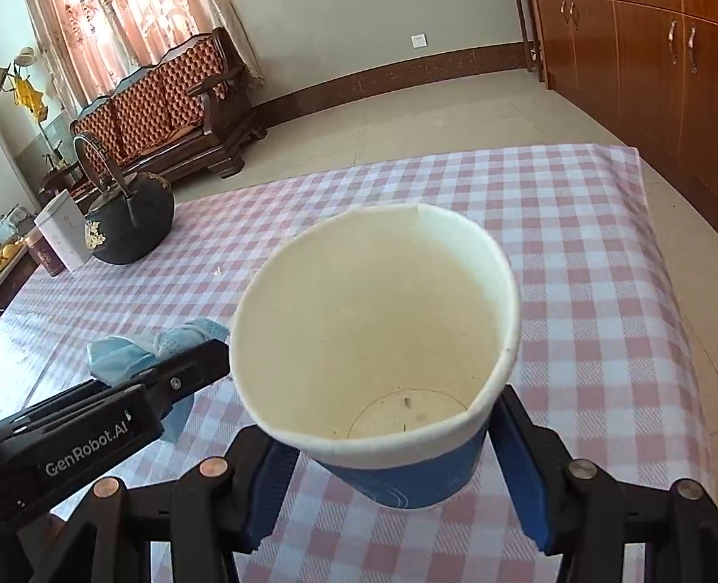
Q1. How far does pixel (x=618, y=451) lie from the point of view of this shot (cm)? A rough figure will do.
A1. approximately 13 cm

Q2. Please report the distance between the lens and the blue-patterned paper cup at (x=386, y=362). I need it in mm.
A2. approximately 132 mm

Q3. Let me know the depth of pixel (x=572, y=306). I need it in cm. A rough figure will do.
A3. approximately 20 cm

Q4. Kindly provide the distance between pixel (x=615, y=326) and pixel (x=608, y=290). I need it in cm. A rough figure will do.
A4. approximately 3 cm

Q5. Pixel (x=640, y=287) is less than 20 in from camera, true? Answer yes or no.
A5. yes

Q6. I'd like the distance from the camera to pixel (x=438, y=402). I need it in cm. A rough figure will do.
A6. approximately 13 cm

